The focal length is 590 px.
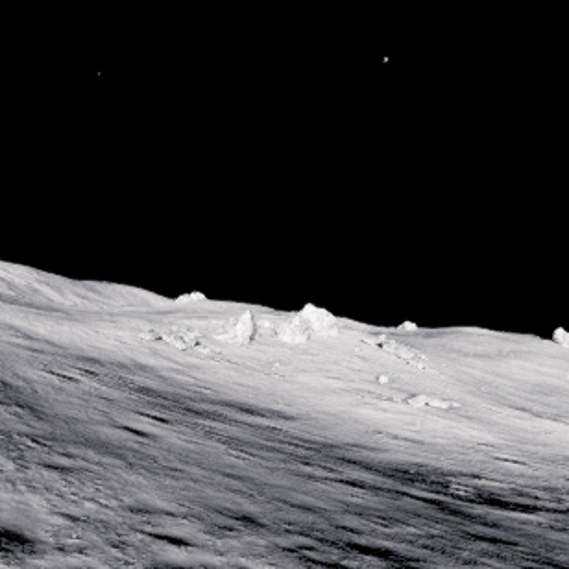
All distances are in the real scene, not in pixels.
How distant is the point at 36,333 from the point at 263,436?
1717 centimetres

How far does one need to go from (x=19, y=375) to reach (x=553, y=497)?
18837 millimetres

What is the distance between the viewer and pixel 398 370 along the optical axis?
42082 millimetres

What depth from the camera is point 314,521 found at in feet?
37.9

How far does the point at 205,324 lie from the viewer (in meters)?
45.6

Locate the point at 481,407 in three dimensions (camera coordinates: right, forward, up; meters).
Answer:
(13.08, 38.47, -8.32)

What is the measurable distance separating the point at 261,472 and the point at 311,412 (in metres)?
14.7

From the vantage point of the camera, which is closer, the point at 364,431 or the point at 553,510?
the point at 553,510

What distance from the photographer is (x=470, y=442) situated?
2965cm

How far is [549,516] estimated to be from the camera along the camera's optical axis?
681 inches

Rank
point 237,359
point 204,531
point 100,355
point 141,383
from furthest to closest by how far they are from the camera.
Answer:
point 237,359 > point 100,355 > point 141,383 > point 204,531

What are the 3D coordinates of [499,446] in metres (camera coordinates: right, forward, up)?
(11.15, 29.91, -8.49)

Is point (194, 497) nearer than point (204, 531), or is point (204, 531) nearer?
point (204, 531)

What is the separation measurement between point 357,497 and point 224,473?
346cm

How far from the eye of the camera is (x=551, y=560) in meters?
12.6

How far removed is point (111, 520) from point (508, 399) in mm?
39497

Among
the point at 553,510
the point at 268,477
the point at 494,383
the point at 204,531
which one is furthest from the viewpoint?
the point at 494,383

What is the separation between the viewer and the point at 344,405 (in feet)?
107

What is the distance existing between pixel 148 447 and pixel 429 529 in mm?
6845

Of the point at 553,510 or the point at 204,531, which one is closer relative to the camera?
the point at 204,531

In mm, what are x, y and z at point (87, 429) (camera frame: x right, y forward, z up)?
(-4825, 14606, -3644)

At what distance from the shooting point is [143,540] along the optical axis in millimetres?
8628

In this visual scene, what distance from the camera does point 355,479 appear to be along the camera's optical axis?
55.0 feet
